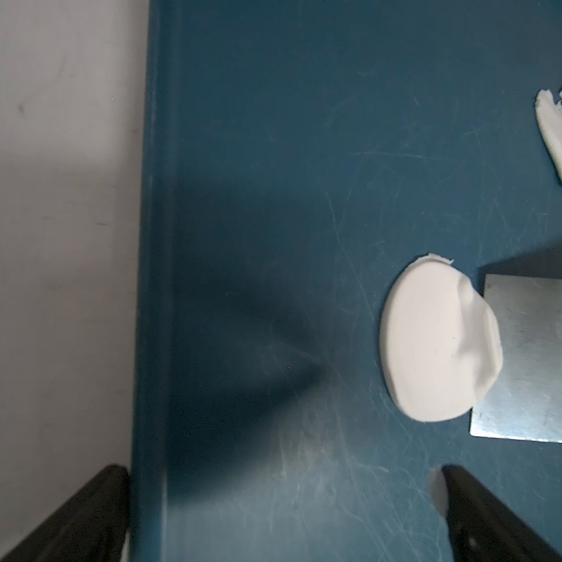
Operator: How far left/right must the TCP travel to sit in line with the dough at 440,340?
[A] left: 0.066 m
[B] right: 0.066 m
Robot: B
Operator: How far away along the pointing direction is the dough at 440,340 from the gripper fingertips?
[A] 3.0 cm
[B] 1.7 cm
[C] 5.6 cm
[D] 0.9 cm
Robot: C
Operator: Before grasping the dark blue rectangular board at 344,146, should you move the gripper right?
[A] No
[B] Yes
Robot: B
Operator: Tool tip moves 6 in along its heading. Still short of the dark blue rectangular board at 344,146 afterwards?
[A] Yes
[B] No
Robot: B
